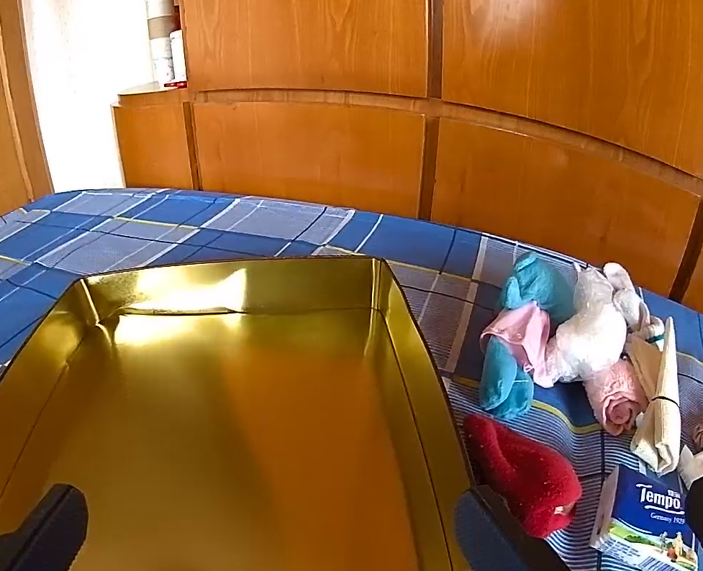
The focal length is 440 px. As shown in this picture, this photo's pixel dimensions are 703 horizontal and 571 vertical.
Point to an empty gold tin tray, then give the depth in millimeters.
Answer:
[101, 330], 352 millimeters

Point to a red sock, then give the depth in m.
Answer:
[526,470], 0.212 m

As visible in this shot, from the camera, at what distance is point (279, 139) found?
0.628 meters

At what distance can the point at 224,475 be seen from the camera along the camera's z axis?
234 mm

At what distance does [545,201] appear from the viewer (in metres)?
0.531

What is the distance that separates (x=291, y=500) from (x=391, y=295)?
17.5 centimetres

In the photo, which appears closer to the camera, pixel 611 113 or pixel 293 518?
pixel 293 518

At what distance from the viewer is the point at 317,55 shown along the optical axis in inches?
21.50

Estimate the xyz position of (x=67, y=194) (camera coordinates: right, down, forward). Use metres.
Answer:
(-0.544, -0.202, 0.731)

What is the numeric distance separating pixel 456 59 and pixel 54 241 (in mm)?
595

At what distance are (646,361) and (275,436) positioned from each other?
0.907 feet

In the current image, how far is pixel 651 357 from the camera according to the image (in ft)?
0.899

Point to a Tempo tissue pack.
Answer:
(648, 517)

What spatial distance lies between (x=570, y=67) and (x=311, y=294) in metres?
0.416

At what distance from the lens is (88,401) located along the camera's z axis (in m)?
0.275

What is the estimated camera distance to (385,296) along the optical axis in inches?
14.26

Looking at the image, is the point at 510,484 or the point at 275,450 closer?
the point at 510,484

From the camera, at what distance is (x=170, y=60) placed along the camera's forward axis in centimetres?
96.1

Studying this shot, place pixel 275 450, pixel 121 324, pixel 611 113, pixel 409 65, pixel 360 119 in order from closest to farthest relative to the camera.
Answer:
1. pixel 275 450
2. pixel 121 324
3. pixel 611 113
4. pixel 409 65
5. pixel 360 119

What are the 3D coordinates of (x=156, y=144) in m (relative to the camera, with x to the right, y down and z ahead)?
(-0.337, -0.268, 0.719)
